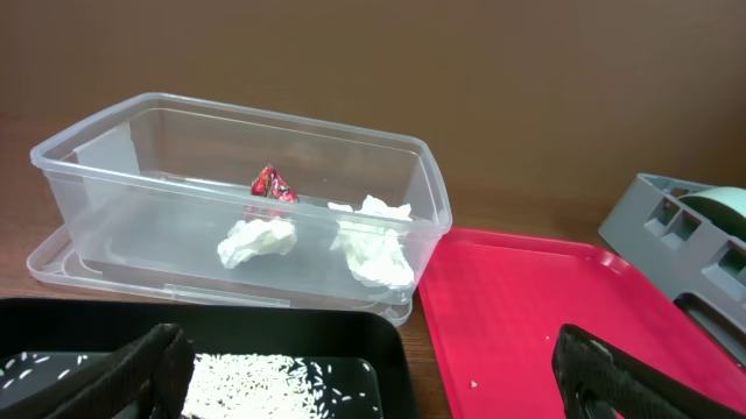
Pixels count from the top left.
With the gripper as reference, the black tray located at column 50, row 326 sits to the left.
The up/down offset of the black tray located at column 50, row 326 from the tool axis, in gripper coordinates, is 10.0 cm down.
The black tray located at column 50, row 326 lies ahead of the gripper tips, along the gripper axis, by 11.1 cm.
